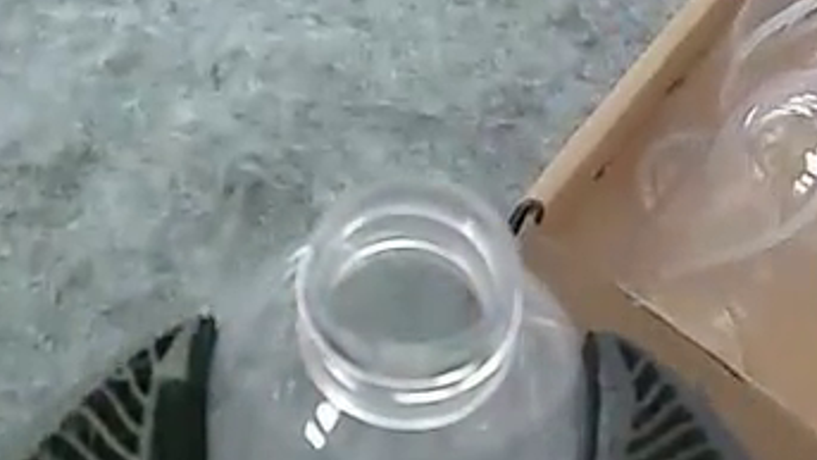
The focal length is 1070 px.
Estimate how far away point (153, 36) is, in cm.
29.1
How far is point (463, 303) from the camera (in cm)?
12.1
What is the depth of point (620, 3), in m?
0.330
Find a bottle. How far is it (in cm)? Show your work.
Position in the image: (396, 399)
Edges: (213, 444), (579, 444)
Size in the image = 579 − 213 = 366 px
Real size ≈ 4.3 cm
Depth = focal length × real size ÷ size in the image = 1070 × 4.3 ÷ 366 = 12.6 cm
